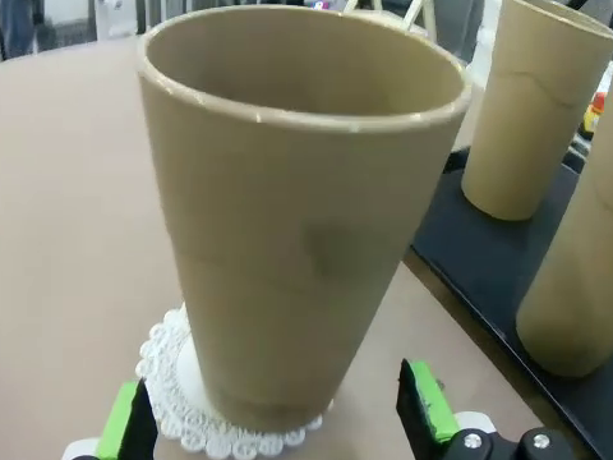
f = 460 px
What's the depth to the coaster near (192,413)? Tell me briefly. -> 18.9 cm from the camera.
Which has the larger depth value, the spot at pixel (427,284) or the spot at pixel (413,142)? Tell me briefly. -> The spot at pixel (427,284) sits farther back.
Compared with the spot at pixel (54,298), is the spot at pixel (423,166) farther from the camera? Return a boolean. -> false
How much distance separates the camera from the spot at pixel (445,239)? Tell me briefly. -> 30.1 cm or so.
For this image, determine the depth of the spot at pixel (607,450). Tell me briefly. -> Around 18.3 cm.
how far away is the spot at pixel (87,74) from the camera in this shot
Tell me briefly. -> 45.2 cm or so.
